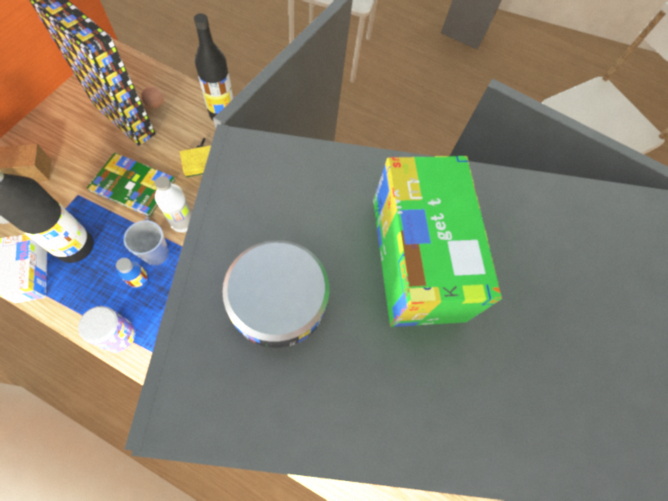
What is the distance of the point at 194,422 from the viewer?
0.324 metres

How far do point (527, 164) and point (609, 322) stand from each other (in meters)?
0.242

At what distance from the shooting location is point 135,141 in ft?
3.686

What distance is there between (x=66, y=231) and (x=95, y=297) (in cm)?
16.4

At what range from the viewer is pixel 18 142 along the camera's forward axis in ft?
3.657

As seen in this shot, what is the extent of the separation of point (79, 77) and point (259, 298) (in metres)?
1.050

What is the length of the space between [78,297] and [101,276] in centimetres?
6.6

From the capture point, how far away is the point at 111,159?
1.101m

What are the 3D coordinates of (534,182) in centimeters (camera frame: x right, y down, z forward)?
(20.9, -7.1, 44.1)

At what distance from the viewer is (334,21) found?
529mm

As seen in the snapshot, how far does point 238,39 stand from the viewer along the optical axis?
258.2 centimetres

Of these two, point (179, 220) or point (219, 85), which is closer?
point (179, 220)

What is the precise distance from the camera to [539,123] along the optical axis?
494 mm

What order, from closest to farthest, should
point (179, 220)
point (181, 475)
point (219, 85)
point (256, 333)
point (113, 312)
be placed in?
point (256, 333), point (113, 312), point (179, 220), point (219, 85), point (181, 475)

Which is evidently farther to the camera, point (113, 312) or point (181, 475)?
point (181, 475)

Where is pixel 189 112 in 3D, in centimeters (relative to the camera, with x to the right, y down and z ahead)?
(-40.8, -39.2, 119.9)

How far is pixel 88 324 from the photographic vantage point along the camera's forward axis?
837 millimetres

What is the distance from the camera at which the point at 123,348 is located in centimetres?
91.7

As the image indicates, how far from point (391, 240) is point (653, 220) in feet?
0.963

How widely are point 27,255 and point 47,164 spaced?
0.923ft

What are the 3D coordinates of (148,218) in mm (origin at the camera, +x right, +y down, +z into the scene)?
(-459, -79, 1045)

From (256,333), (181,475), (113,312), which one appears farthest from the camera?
(181,475)

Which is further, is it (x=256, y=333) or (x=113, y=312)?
(x=113, y=312)
